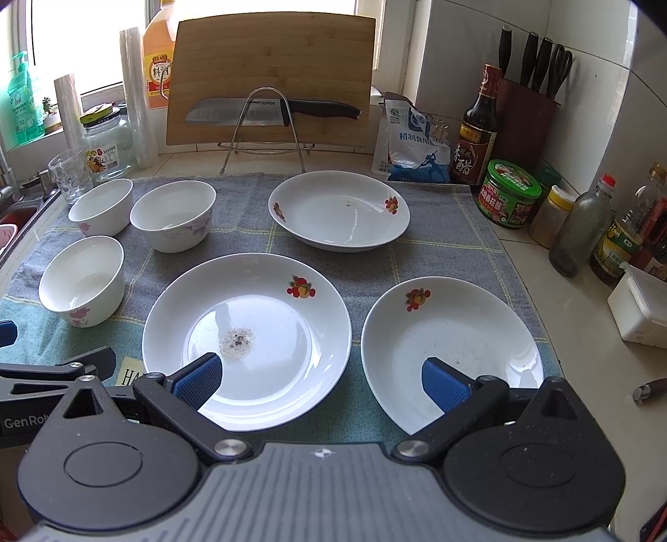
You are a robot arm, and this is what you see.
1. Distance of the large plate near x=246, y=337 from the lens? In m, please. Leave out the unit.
0.276
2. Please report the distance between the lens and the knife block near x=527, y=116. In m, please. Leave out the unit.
0.399
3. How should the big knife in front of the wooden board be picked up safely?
By its black handle, away from the blade
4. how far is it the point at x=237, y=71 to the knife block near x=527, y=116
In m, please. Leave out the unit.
0.509
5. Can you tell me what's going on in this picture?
A robot gripper with blue-padded fingers faces white plates and bowls laid out on a cloth on a kitchen counter, with a cutting board, a knife and bottles around them.
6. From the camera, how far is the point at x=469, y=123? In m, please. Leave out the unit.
0.435
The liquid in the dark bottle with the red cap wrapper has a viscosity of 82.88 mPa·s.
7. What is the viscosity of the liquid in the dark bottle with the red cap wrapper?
82.88 mPa·s
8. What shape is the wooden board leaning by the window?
Rectangular with rounded corners
